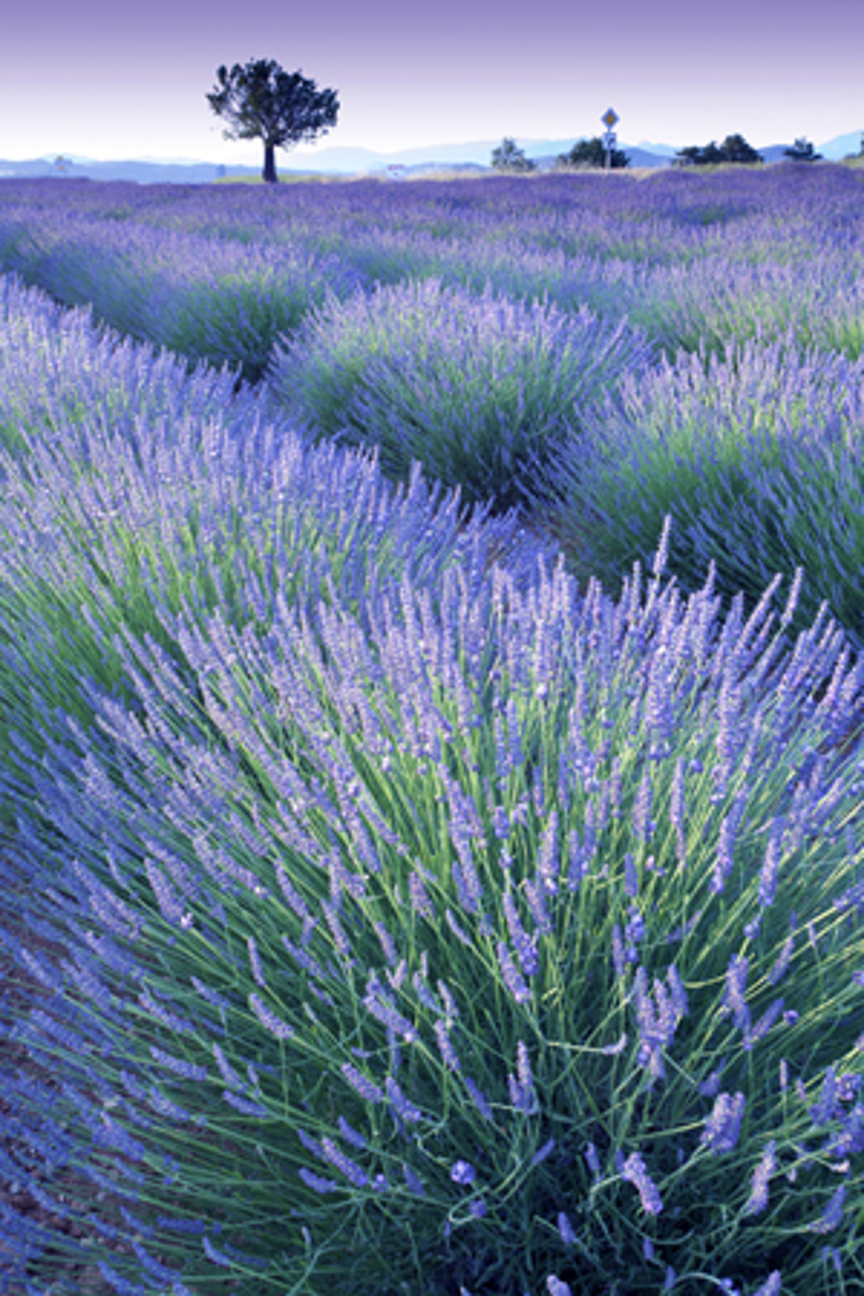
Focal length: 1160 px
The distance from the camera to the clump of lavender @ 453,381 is 2.86m.
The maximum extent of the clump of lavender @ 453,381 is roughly 0.95m.
